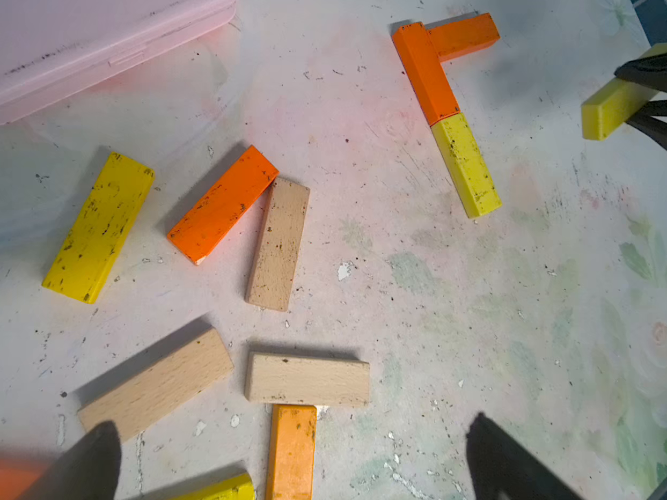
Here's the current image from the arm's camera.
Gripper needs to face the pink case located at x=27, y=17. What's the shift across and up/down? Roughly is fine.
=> 6 inches to the left, 4 inches up.
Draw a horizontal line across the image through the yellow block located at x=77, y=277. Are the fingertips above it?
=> No.
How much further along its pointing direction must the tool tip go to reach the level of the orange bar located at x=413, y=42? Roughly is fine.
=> About 12 inches.
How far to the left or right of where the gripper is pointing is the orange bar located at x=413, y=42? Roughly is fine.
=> 4 inches to the right.
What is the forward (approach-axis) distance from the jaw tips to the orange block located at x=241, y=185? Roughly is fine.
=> About 7 inches.
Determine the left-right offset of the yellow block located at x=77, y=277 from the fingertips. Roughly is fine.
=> 5 inches to the left.
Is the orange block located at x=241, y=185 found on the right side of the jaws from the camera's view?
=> No.
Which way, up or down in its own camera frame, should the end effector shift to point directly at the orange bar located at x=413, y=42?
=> Up.
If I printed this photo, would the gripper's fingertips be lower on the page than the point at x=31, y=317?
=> Yes.
